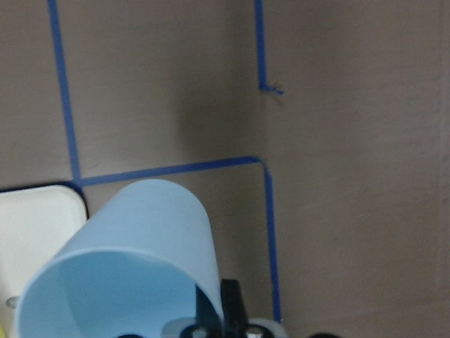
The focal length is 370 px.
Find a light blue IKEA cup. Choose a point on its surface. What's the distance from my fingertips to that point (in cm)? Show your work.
Where the fingertips would meet: at (222, 301), depth ≈ 16.0 cm
Light blue IKEA cup: at (125, 275), depth ≈ 20.1 cm
Ahead = object depth − fingertip depth = 20.1 − 16.0 = 4.1 cm
Right of the fingertips ≈ -4.9 cm
Down from the fingertips ≈ 0.1 cm
Distance = √(ahead² + right² + down²) = √(4.1² + (-4.9)² + 0.1²) = 6.4 cm
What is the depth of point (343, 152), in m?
0.507
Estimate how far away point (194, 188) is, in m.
0.477
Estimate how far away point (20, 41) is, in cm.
44.3
